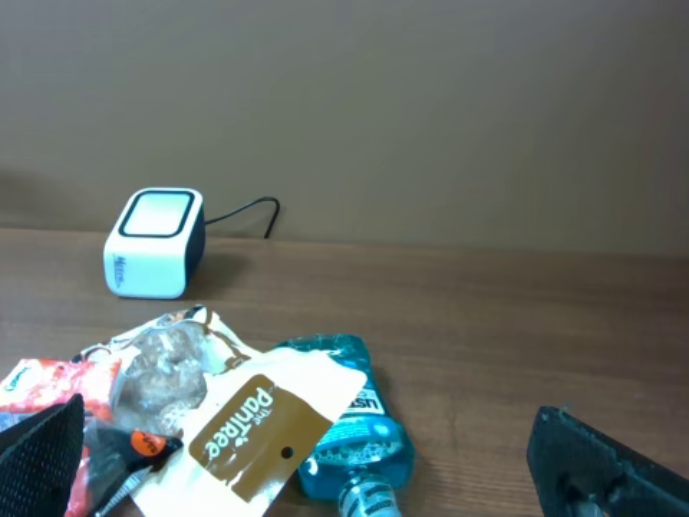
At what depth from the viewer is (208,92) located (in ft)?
1.816

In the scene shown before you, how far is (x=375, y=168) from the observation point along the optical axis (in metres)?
0.587

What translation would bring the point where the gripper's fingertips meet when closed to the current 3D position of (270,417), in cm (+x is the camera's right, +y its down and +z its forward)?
(-3.9, 6.6, 19.7)

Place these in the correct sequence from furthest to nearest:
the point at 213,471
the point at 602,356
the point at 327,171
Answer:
1. the point at 327,171
2. the point at 602,356
3. the point at 213,471

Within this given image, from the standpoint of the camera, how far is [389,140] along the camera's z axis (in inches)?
22.46

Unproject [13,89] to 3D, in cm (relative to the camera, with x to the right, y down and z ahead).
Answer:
(-42.5, -21.7, 56.0)

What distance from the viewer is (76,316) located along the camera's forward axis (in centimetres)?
44.8

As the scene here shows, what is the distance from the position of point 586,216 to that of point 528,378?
29.5cm

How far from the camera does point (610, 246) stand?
620 mm

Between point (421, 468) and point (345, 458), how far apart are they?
0.066m

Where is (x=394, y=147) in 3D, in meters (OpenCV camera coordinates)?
(0.059, -0.136, 0.574)

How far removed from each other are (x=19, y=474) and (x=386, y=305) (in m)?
0.431

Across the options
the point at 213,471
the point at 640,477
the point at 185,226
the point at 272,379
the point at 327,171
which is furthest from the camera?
the point at 327,171

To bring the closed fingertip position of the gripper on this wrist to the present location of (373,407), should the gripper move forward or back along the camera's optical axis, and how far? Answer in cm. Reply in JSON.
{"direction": "forward", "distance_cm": 21.4}

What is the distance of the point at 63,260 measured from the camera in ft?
1.823

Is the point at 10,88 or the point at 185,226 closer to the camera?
the point at 185,226

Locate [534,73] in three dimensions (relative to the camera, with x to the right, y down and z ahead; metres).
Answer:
(0.209, -0.204, 0.531)

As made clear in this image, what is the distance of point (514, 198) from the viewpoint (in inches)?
23.52

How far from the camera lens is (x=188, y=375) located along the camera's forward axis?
1.111ft

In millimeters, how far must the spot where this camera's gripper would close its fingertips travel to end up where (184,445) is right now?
220

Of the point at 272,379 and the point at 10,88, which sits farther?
the point at 10,88

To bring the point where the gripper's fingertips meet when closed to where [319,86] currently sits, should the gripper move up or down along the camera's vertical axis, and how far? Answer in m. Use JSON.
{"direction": "up", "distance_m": 0.236}

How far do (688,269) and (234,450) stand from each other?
584 mm

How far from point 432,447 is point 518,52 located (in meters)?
0.425

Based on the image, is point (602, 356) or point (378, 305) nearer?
point (602, 356)

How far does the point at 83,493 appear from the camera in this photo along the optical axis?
0.835ft

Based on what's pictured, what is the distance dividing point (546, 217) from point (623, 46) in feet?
0.658
